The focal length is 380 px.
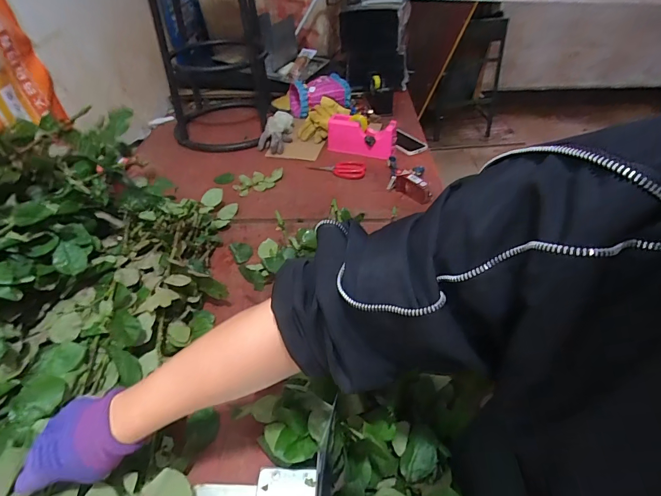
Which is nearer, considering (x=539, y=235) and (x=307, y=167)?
(x=539, y=235)

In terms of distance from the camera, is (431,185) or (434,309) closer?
(434,309)

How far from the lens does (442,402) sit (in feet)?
1.487

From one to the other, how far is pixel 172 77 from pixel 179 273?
78.9 cm

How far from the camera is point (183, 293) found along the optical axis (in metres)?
0.693

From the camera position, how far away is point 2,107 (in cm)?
78.2

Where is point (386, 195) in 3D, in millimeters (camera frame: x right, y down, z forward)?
(150, -141, 1027)

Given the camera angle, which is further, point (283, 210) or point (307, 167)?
point (307, 167)

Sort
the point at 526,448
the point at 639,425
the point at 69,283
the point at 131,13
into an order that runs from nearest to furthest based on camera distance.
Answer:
the point at 639,425 < the point at 526,448 < the point at 69,283 < the point at 131,13

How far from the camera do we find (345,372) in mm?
292

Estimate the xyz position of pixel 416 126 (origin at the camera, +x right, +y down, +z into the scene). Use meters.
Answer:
(0.345, -0.488, 1.544)

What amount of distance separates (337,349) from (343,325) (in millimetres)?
25

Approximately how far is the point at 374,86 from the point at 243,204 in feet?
2.693

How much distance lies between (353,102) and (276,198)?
702 mm

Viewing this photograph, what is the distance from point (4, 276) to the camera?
1.701 ft

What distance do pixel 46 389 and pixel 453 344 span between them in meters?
0.513

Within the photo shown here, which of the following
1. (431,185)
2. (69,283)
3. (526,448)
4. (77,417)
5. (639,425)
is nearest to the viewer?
(639,425)

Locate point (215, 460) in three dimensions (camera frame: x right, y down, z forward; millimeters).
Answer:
(-162, 300, 543)

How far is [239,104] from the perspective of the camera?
1573 millimetres

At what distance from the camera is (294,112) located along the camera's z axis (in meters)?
1.511

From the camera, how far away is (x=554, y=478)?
24.1cm

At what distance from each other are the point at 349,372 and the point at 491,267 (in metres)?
0.130

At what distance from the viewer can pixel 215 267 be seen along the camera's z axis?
0.824 meters
